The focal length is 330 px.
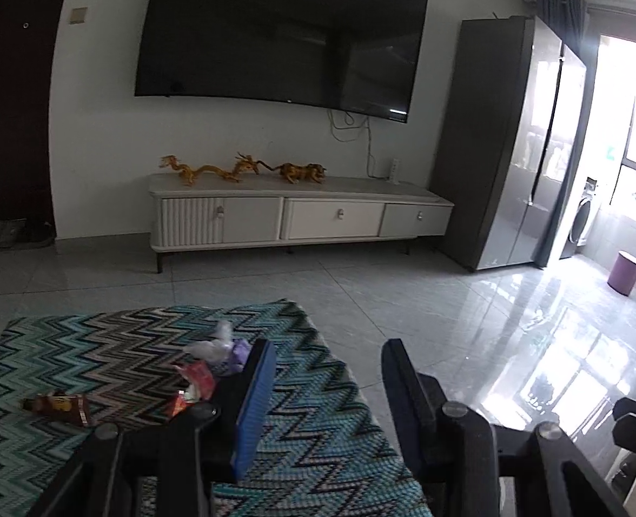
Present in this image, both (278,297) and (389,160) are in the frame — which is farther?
(389,160)

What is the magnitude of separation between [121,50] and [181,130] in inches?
21.39

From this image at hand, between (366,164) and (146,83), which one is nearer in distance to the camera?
(146,83)

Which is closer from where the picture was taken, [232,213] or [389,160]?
[232,213]

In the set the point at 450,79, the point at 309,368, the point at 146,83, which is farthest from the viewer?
the point at 450,79

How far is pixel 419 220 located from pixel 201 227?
129.9 cm

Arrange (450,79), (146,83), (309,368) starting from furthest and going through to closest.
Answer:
(450,79) > (146,83) > (309,368)

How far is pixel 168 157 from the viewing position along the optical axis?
1.38m

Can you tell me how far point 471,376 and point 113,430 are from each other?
133.8 cm

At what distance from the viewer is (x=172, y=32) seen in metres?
1.15

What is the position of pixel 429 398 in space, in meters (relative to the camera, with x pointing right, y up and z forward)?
(0.031, -0.040, 0.085)

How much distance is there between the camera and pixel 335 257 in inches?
74.89

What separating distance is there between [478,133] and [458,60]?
23.40 inches

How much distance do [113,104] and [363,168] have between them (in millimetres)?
1496

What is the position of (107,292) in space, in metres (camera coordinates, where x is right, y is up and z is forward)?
(-0.928, -0.147, 1.246)

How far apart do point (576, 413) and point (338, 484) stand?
129.9 centimetres

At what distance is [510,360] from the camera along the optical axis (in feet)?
4.12

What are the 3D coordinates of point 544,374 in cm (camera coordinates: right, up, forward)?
(102.2, -52.8, 118.4)

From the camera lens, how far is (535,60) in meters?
1.40

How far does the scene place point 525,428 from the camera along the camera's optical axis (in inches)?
35.76

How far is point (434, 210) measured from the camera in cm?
202.2

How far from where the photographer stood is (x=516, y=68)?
1.48 meters

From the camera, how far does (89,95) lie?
1.17 m
